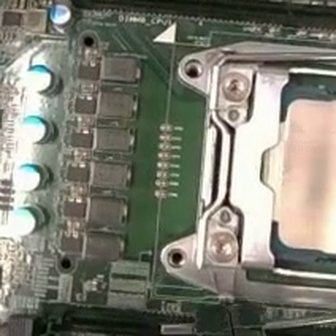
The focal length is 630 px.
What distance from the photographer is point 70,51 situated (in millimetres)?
188

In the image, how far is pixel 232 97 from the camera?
18.2cm

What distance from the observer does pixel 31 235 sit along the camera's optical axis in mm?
189

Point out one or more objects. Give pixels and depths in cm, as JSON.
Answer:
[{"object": "cpu cover", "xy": [232, 98], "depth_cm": 18.2}]

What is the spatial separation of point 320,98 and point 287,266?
0.049 meters

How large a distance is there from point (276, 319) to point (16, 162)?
88 millimetres

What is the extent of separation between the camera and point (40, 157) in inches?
7.39

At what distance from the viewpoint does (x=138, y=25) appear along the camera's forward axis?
187mm

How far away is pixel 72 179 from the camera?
0.187 metres

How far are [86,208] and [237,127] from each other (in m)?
0.050

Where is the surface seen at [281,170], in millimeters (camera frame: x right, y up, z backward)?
(32, 0, -181)

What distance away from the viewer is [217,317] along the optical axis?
0.504ft

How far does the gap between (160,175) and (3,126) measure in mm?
49

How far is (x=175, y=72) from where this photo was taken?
0.615 feet

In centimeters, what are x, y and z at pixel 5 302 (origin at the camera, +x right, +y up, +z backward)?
(-4.7, -3.8, -18.9)
